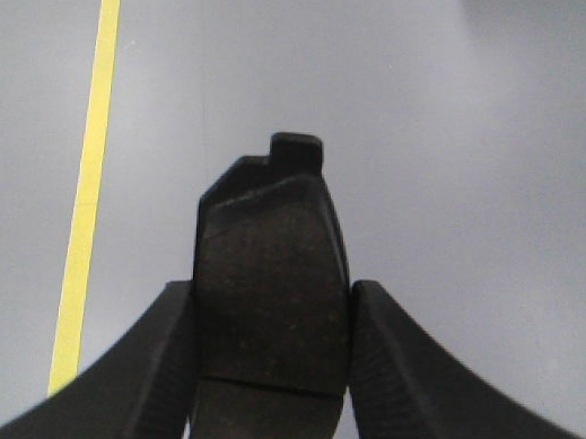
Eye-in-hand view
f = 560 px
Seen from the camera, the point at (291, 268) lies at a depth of 0.11 metres.
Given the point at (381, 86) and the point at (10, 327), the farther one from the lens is the point at (381, 86).
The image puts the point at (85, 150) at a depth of 1.36 metres.
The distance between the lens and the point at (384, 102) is 1.38 metres.
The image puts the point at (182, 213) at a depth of 1.26 metres.
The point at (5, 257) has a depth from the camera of 1.24 metres.
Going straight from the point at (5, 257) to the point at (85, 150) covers 0.31 metres.
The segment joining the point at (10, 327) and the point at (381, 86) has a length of 1.01 metres.
